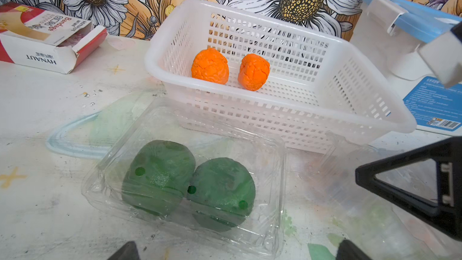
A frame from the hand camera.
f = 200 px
### Farther from the gripper's fingertips: the box @ (17, 34) or the orange @ (209, 68)?
(A) the box (B) the orange
A

### Which direction, right or left, gets the box @ (17, 34) over to the container @ (249, 234)?
(A) right (B) left
A

### From the gripper, is the white perforated basket @ (325, 90) toward the right or left edge of the image?
(A) right (B) left
A

### Taking the container @ (249, 234) as the reference, is the white perforated basket @ (325, 90) closer or farther from the camera's point of view?
(A) closer (B) farther
B

